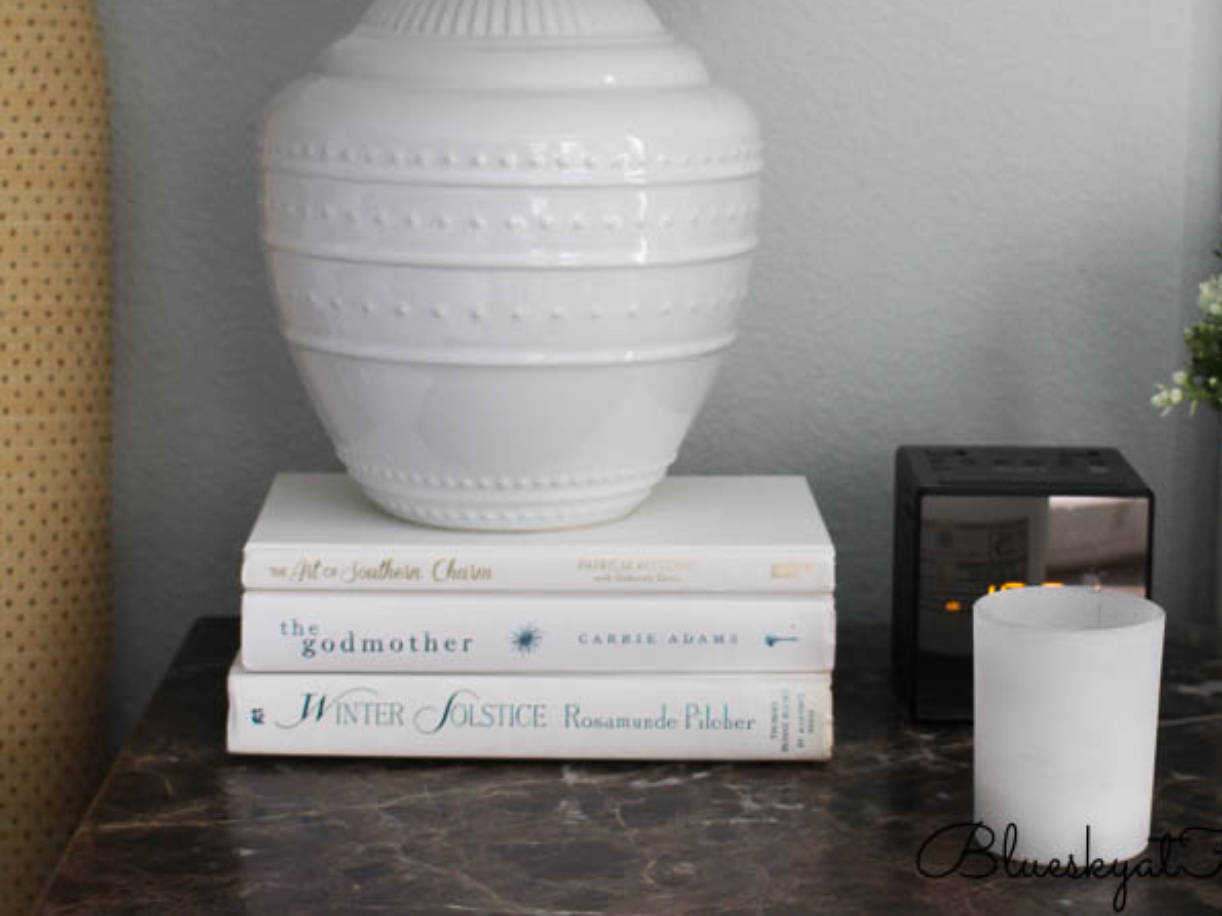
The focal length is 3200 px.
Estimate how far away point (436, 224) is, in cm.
126.1
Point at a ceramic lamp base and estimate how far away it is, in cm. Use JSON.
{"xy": [508, 243], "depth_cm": 126.1}
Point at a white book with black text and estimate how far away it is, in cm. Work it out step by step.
Location: (532, 715)
Edges: (228, 715), (832, 719)
Apparent span = sqrt((832 - 228)^2 + (719 - 715)^2) = 604 px
Physical span ≈ 24.2 cm
Distance from the camera = focal length * physical span / apparent span = 3200 * 24.2 / 604 = 128.2 cm
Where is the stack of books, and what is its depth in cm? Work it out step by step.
Location: (541, 631)
Edges: (245, 635), (832, 627)
Apparent span = sqrt((832 - 245)^2 + (635 - 627)^2) = 587 px
Physical span ≈ 23.6 cm
Distance from the camera = focal length * physical span / apparent span = 3200 * 23.6 / 587 = 128.7 cm
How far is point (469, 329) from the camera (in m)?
1.267
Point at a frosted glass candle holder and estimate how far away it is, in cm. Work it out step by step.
Location: (1066, 721)
Edges: (1064, 861), (1066, 588)
Apparent span = sqrt((1066 - 1064)^2 + (861 - 588)^2) = 273 px
Physical span ≈ 10.2 cm
Distance from the camera = focal length * physical span / apparent span = 3200 * 10.2 / 273 = 119.6 cm
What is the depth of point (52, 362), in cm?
140.3
